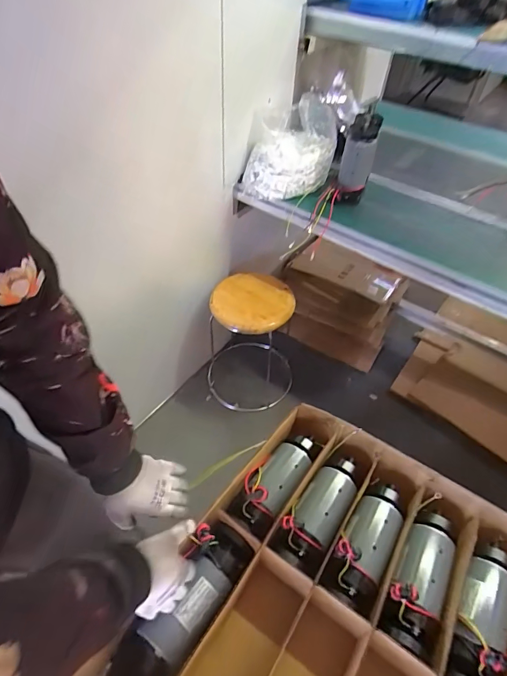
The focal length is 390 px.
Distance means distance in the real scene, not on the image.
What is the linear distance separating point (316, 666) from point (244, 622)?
126 millimetres

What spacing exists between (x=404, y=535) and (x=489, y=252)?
2.773 ft

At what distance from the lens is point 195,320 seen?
4.791 ft

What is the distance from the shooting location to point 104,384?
50.9cm

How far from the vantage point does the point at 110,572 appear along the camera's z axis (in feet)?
1.41

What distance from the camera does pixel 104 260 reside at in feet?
4.17

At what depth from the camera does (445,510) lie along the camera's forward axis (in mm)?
716

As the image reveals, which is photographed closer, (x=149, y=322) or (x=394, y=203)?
(x=394, y=203)

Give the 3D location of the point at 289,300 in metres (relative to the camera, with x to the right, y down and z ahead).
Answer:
(0.124, -0.130, 1.354)

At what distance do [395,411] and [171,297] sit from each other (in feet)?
3.29

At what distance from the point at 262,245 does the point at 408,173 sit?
64.1cm

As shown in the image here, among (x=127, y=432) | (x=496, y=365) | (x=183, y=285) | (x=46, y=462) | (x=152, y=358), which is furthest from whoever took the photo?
(x=496, y=365)

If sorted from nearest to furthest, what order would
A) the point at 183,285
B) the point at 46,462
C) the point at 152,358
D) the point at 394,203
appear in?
1. the point at 46,462
2. the point at 394,203
3. the point at 183,285
4. the point at 152,358

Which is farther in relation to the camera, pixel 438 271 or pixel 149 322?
pixel 149 322

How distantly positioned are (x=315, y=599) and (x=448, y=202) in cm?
110.1

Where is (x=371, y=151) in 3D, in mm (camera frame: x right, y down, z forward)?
(303, -481, 1013)

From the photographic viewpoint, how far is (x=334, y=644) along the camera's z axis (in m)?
0.62

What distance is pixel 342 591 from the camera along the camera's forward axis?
1.941 feet

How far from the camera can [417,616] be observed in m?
0.57

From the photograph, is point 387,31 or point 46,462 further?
point 387,31

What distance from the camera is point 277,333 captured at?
70.29 inches

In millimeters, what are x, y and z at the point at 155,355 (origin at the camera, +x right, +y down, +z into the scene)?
(-376, 67, 1507)

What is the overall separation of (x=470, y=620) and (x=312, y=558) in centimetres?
23.6
